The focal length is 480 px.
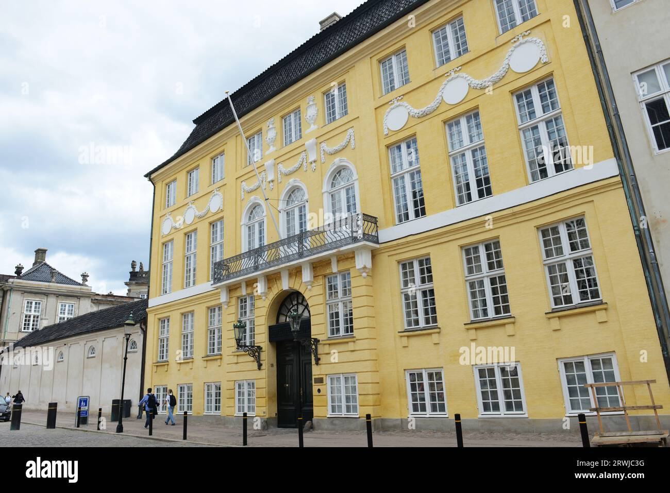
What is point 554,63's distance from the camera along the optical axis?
13.5 m

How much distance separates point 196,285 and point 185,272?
171 cm

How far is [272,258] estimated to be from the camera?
63.4 feet

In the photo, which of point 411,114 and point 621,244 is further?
point 411,114

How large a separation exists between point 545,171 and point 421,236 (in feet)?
13.4

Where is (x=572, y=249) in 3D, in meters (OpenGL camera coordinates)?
(6.21, -0.07, -12.55)

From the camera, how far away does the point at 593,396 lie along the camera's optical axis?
407 inches

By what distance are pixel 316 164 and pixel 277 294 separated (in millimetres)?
5430

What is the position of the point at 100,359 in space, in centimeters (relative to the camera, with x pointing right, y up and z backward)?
(-1415, -680, -2897)

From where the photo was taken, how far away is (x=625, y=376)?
11.0m

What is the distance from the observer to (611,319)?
11469 mm

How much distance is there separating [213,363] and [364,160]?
1137cm

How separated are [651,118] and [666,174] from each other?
1.57 m

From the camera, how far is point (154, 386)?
80.8 ft

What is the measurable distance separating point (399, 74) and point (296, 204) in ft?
21.1

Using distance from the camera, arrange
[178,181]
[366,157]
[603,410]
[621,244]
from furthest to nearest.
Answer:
[178,181] > [366,157] > [621,244] > [603,410]

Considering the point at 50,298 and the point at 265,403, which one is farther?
the point at 50,298

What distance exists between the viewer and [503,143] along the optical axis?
14172 millimetres

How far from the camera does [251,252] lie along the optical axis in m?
20.1

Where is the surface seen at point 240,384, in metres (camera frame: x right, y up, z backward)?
(-3.94, -5.75, -20.02)

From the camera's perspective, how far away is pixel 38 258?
56.6 m

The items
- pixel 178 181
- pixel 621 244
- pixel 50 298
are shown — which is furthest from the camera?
pixel 50 298

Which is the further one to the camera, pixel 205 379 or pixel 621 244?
pixel 205 379
